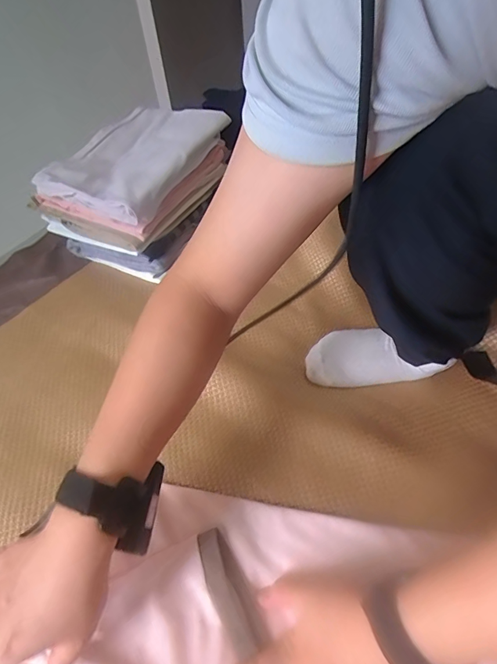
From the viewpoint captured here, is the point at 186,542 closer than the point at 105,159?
Yes

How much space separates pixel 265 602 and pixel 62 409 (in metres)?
0.315

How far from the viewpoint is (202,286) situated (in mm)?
284

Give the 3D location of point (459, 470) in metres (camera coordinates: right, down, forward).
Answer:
(0.216, 0.141, 0.399)

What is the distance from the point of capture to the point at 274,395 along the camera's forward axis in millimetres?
468

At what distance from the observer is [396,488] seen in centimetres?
39.2

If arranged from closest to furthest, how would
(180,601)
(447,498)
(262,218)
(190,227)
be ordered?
(262,218) → (180,601) → (447,498) → (190,227)

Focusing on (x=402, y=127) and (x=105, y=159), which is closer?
(x=402, y=127)

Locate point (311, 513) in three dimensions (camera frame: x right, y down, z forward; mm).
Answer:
(60, 173, 372)

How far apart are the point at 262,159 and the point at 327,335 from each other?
1.187ft

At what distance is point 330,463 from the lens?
41.3 centimetres

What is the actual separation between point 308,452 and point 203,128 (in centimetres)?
50.2

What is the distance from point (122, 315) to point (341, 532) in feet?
1.330

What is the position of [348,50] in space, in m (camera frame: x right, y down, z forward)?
(0.041, -0.116, 0.161)

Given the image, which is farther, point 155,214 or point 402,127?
point 155,214

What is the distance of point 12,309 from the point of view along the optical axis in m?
0.609

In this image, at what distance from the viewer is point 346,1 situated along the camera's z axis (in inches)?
6.08

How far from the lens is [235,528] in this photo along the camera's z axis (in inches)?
14.41

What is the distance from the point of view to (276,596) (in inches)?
12.94

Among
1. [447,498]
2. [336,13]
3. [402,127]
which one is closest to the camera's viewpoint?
[336,13]

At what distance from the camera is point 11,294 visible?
62.4cm

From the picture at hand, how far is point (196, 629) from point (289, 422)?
0.686 feet

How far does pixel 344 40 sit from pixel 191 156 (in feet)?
1.459
